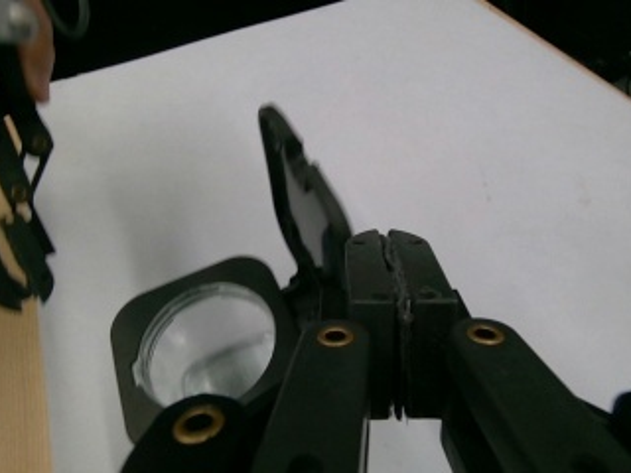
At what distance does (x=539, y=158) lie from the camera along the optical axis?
1.109 feet

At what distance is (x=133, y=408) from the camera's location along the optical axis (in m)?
0.168

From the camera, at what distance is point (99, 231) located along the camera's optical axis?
12.94 inches

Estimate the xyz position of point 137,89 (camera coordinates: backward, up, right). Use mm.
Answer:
(-427, 142, -172)

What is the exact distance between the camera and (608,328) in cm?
25.3

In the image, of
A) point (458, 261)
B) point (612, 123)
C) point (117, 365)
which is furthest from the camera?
point (612, 123)

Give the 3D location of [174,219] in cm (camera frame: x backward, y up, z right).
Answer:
(-33.1, 1.3, -10.5)

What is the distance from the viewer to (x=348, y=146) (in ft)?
1.189

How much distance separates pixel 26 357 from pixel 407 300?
0.955 ft

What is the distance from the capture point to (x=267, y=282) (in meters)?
0.197

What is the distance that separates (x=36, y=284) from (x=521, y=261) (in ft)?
0.906

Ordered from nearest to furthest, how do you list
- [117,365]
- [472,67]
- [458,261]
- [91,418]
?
[117,365] → [91,418] → [458,261] → [472,67]

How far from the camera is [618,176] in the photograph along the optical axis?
32.2 cm

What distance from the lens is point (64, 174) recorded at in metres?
0.366

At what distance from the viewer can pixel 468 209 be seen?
314 mm

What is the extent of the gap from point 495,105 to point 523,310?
206 millimetres

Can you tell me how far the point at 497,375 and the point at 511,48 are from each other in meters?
0.464

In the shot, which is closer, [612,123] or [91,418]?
[91,418]

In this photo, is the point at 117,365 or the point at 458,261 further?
the point at 458,261

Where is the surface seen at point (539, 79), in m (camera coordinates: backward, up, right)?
(-0.397, 0.151, 0.216)

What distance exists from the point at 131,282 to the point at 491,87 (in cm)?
35.3

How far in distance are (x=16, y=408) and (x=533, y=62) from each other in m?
0.505

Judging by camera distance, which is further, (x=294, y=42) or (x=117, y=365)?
(x=294, y=42)
